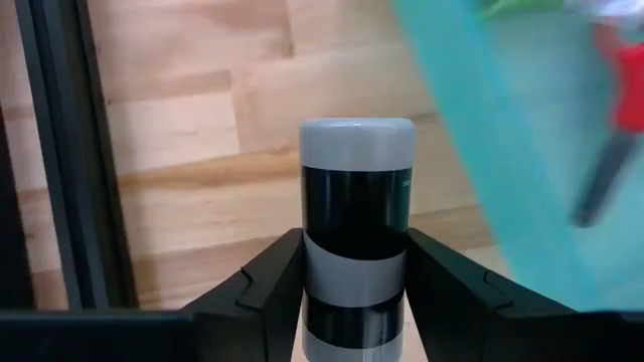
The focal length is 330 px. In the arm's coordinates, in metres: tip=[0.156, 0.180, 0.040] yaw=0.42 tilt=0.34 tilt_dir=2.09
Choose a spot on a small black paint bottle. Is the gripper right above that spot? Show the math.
Small black paint bottle: pixel (358, 231)
Going straight down, the gripper lands at: (354, 240)
Gap right in the image ≈ 0.000 m
Gap up in the image ≈ 0.008 m
Image right, in the arm's axes = (cos(yaw), sin(yaw)) = (cos(0.42), sin(0.42)) = (0.913, 0.408)
Image up, in the arm's axes = (-sin(yaw), cos(yaw)) = (-0.408, 0.913)
Move = gap right · image right + gap up · image up = 0.000 · (0.913, 0.408) + 0.008 · (-0.408, 0.913) = (-0.003, 0.007) m
Goal = tip + move = (0.156, 0.180) + (-0.003, 0.007) = (0.153, 0.187) m
Distance to move = √((-0.003)² + 0.007²) = 0.008 m
Lined up (within 0.02 m)? 0.008 < 0.02, so yes
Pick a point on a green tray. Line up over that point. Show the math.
Green tray: pixel (503, 151)
Going straight down, the gripper lands at: (354, 240)
Gap right in the image ≈ 0.078 m
Gap up in the image ≈ 0.035 m
Image right, in the arm's axes = (cos(yaw), sin(yaw)) = (cos(0.42), sin(0.42)) = (0.913, 0.408)
Image up, in the arm's axes = (-sin(yaw), cos(yaw)) = (-0.408, 0.913)
Move = gap right · image right + gap up · image up = 0.078 · (0.913, 0.408) + 0.035 · (-0.408, 0.913) = (0.057, 0.064) m
Goal = tip + move = (0.156, 0.180) + (0.057, 0.064) = (0.213, 0.244) m
Distance to move = √(0.057² + 0.064²) = 0.086 m
Lined up to begin with (within 0.02 m)? 0.086 ≥ 0.02, so no
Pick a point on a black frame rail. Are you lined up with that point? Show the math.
Black frame rail: pixel (60, 151)
Going straight down, the gripper lands at: (354, 240)
Gap right in the image ≈ -0.135 m
Gap up in the image ≈ 0.035 m
Image right, in the arm's axes = (cos(yaw), sin(yaw)) = (cos(0.42), sin(0.42)) = (0.913, 0.408)
Image up, in the arm's axes = (-sin(yaw), cos(yaw)) = (-0.408, 0.913)
Move = gap right · image right + gap up · image up = -0.135 · (0.913, 0.408) + 0.035 · (-0.408, 0.913) = (-0.138, -0.023) m
Goal = tip + move = (0.156, 0.180) + (-0.138, -0.023) = (0.018, 0.157) m
Distance to move = √((-0.138)² + (-0.023)²) = 0.140 m
Lined up (within 0.02 m)? 0.140 ≥ 0.02, so no
